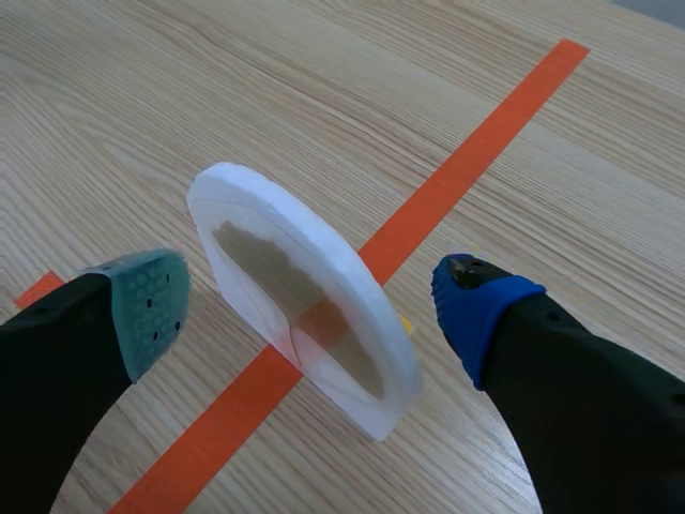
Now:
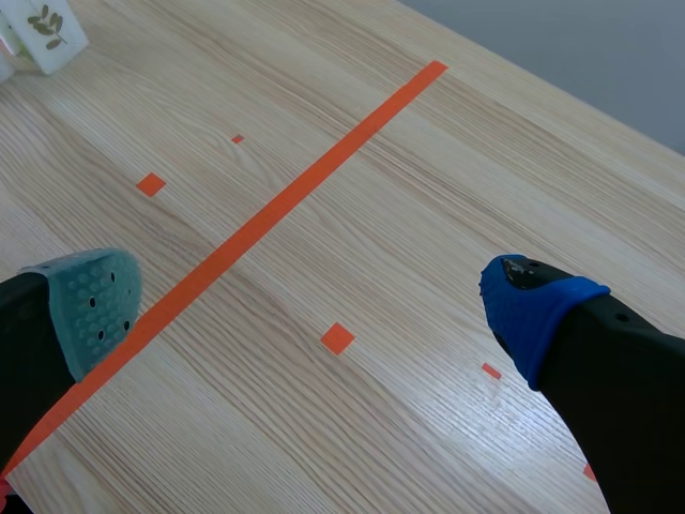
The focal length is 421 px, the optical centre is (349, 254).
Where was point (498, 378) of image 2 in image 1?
out of view
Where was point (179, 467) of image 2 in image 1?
out of view
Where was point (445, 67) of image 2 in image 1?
[586, 50]
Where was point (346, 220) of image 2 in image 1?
[445, 371]
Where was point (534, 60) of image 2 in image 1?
hidden
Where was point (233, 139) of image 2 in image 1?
hidden
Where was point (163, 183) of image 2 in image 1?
hidden
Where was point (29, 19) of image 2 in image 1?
out of view
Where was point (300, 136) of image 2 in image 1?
[339, 185]
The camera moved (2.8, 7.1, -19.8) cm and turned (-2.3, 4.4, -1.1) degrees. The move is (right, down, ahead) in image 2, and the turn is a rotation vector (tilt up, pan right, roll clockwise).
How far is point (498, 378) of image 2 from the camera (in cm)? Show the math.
Match in image 1: out of view, so can't triangulate
Depth ~ 31.6 cm
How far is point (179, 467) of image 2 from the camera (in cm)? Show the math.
Match in image 1: out of view, so can't triangulate
Depth ~ 27.3 cm
